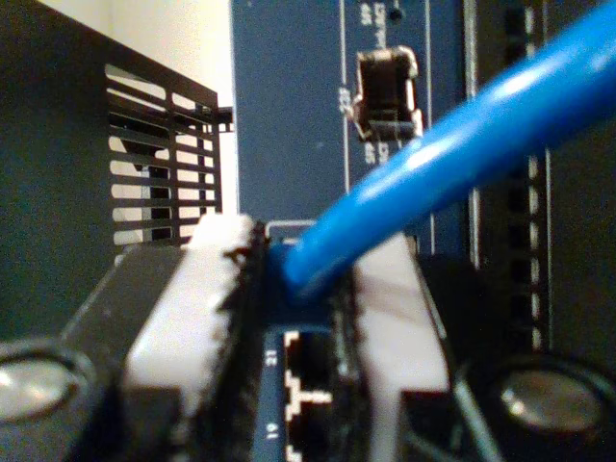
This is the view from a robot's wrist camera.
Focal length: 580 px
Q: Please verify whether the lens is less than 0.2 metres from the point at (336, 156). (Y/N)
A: Y.
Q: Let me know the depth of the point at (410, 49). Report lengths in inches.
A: 4.2 inches.
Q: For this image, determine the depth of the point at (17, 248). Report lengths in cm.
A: 26.9 centimetres.
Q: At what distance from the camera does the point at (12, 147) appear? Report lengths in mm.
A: 268 millimetres.
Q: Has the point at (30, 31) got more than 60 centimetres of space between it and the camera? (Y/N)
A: N.
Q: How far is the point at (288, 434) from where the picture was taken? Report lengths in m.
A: 0.112 metres.
